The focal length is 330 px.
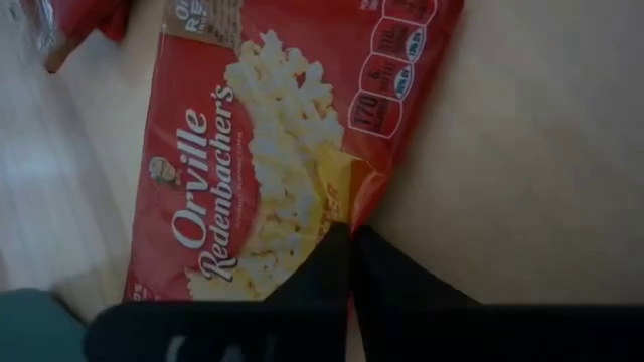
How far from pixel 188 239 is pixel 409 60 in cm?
9.8

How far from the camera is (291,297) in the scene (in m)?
0.06

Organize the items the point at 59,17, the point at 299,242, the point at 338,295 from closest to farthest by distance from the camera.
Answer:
the point at 338,295 → the point at 299,242 → the point at 59,17

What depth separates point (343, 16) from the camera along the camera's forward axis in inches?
3.75

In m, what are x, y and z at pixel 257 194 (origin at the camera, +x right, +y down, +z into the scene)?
(-0.023, 0.004, 0.111)

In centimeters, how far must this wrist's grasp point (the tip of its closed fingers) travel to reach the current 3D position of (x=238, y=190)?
4.3

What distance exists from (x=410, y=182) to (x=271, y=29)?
0.07 meters

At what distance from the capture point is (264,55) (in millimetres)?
106

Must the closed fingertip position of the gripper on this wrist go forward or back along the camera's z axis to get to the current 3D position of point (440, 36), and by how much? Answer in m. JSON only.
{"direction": "back", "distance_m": 0.022}

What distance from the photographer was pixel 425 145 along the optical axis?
0.315ft

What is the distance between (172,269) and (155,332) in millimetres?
102

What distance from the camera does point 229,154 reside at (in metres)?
0.11

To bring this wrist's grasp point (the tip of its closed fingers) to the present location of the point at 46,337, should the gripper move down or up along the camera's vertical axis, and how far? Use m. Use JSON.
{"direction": "down", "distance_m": 0.072}

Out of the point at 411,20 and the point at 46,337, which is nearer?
the point at 411,20

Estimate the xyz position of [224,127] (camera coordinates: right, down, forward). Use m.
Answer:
(-0.035, -0.020, 0.113)

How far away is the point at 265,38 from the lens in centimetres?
10.6

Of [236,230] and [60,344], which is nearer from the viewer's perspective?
[236,230]

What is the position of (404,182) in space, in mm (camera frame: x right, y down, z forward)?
(24, 0, 100)

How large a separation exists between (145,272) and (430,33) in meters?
0.14

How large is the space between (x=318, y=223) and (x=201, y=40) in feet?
0.25

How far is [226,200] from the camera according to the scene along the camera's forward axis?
0.12 meters

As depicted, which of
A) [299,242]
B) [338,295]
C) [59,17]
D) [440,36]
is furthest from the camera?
[59,17]

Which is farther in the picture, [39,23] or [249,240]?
[39,23]

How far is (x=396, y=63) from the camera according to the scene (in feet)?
0.30

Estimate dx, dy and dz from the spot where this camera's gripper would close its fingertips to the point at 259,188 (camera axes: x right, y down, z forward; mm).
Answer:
(-32, -18, 1)

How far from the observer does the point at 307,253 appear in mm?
107

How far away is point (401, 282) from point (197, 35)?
105 millimetres
